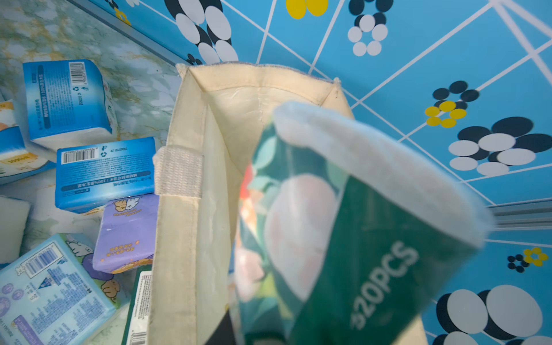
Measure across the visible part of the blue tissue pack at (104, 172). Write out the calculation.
Actual size: about 9.0 cm
Edges: (101, 144), (109, 201)
Size in the image = sqrt((109 - 101)^2 + (201 - 144)^2) = 58 px
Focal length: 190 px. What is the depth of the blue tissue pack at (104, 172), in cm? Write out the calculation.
Distance = focal length * actual size / size in the image = 190 * 9.0 / 58 = 29.5 cm
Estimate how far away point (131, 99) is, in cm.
40.1
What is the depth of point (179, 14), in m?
0.39
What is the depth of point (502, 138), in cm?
31.7
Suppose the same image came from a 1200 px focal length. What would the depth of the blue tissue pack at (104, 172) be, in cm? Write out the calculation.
Distance = focal length * actual size / size in the image = 1200 * 9.0 / 58 = 186.2 cm
